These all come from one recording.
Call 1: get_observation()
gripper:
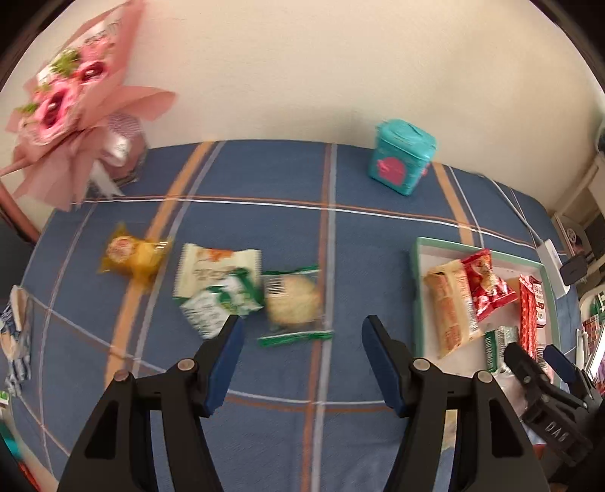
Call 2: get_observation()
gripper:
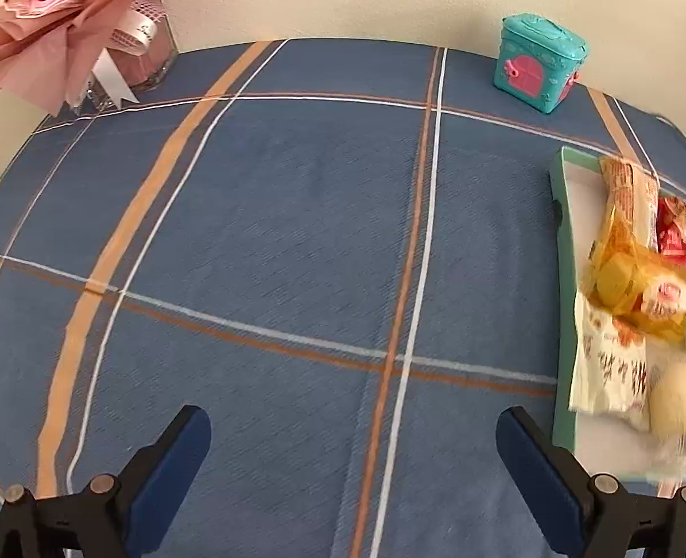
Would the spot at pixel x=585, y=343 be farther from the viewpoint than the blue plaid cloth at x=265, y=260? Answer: nope
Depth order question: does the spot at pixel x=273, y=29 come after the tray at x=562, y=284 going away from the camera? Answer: yep
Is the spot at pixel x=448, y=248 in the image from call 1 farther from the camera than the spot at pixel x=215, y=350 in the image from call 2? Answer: yep
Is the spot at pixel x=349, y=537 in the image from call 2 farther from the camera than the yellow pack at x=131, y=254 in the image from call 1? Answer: nope
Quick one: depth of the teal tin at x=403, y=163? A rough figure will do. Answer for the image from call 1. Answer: approx. 27cm
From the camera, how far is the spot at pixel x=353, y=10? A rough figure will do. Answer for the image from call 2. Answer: approx. 34cm
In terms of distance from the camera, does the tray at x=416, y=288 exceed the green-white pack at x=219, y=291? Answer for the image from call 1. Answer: yep
